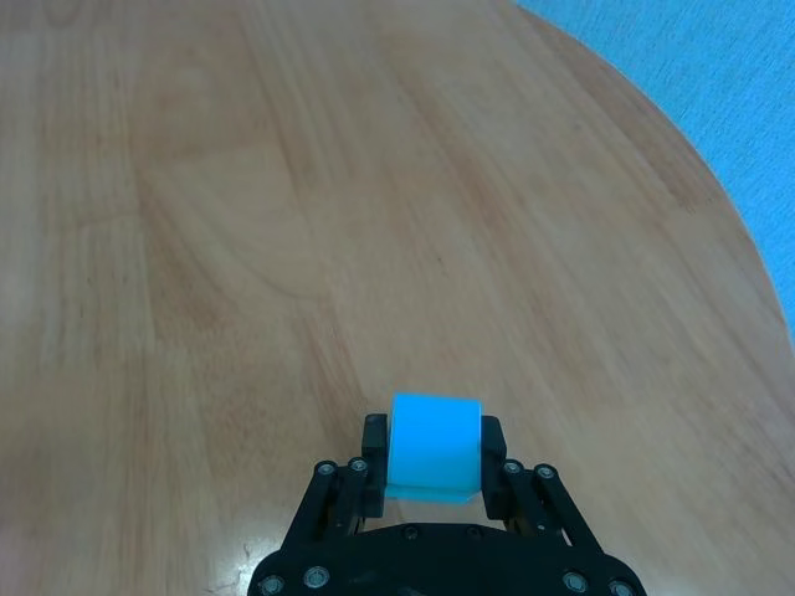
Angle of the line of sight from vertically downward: 31 deg
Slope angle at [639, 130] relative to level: 0 deg
